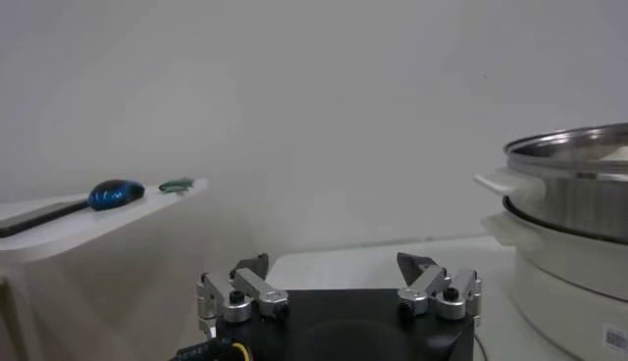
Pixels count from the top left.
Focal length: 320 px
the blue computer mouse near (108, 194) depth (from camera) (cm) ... 46.2
